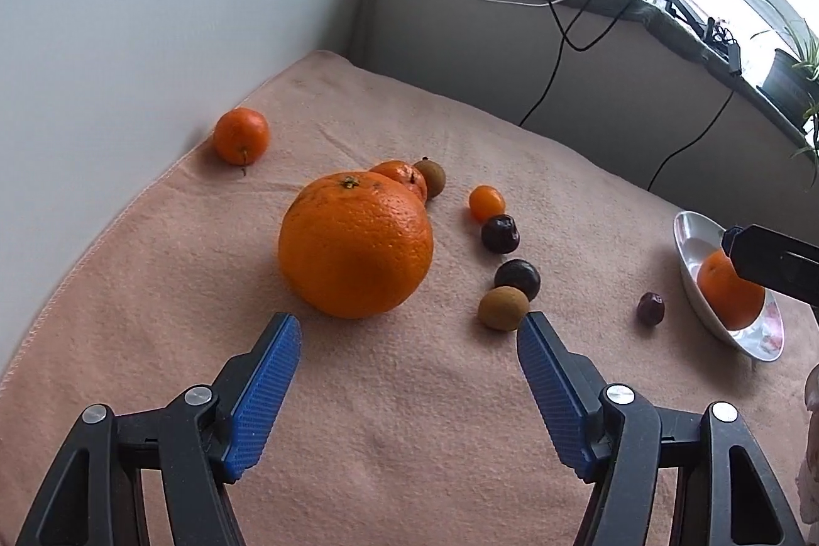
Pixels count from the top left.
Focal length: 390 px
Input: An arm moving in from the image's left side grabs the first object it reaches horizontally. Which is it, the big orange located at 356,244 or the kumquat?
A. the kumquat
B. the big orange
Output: B
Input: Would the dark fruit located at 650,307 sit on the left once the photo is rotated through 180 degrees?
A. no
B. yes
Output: B
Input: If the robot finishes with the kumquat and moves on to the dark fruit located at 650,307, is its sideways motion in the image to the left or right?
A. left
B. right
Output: B
